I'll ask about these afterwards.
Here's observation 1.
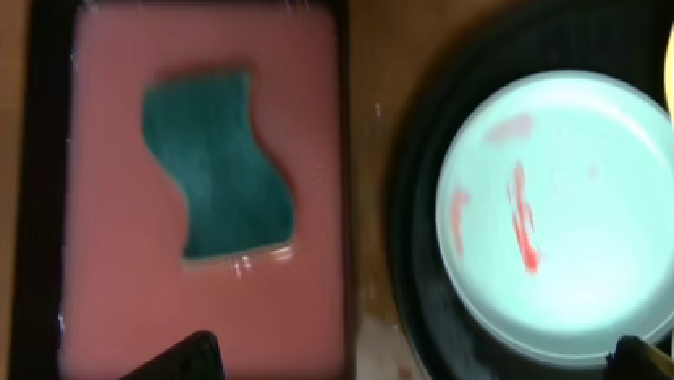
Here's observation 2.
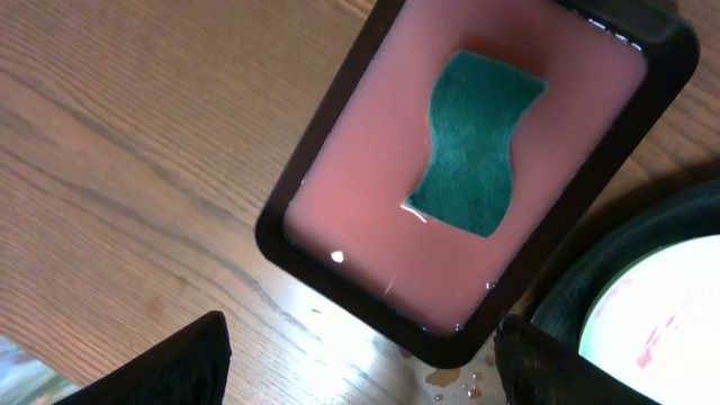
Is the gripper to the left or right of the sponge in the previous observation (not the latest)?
Right

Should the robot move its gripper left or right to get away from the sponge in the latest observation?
Left

